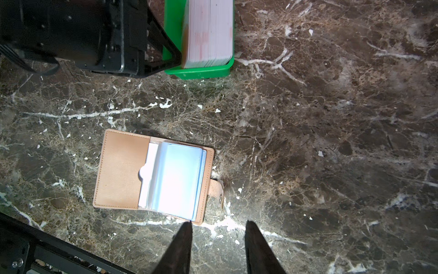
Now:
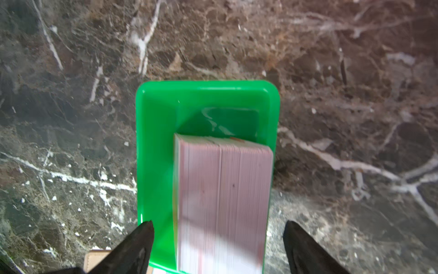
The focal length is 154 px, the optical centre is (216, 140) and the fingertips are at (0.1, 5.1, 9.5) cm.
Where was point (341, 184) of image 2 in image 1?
[250, 72]
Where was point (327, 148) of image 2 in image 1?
[240, 56]
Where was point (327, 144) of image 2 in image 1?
[240, 54]
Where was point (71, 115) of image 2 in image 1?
[89, 71]
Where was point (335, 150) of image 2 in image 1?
[244, 56]
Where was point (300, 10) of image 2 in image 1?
out of view
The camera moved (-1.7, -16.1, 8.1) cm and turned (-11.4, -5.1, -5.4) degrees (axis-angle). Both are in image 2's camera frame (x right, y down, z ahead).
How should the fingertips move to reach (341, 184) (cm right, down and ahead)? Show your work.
Same point in image 1: (250, 72)
Lens distortion: small
Without the rotation = (250, 72) rotated by (11.4, 5.1, 5.4) degrees = (279, 34)
Disparity in y = 34 - 184 = -150 px
Pixels from centre = 34 - 140 = -106 px
Depth = (focal length * move down - pixels from centre * move ahead) / disparity = (154 * (-16.1) - (-106) * 8.1) / (-150) = (-2479.4 - (-858.6)) / (-150) = -1620.8 / (-150) = 10.8 cm
Right of the camera: about 8.8 cm
Down from the camera: about 2.8 cm
From the fingertips = (right, down, depth) - fingertips = (8.8, 2.8, 10.8) - (0.1, 5.1, 9.5) = (8.7, -2.3, 1.3) cm
Between the fingers? no
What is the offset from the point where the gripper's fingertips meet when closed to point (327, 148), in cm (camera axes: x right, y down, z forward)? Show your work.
Same point in image 1: (240, 56)
Lens distortion: small, but non-square pixels can throw off triangulation
Depth: about 11.7 cm
Right of the camera = (x - centre x) * depth / focal length = (327 - 216) * 11.7 / 154 = 8.4 cm
Down from the camera = (y - centre y) * depth / focal length = (148 - 140) * 11.7 / 154 = 0.6 cm
From the fingertips = (right, down, depth) - fingertips = (8.4, 0.6, 11.7) - (0.1, 5.1, 9.5) = (8.3, -4.5, 2.2) cm
Between the fingers? no
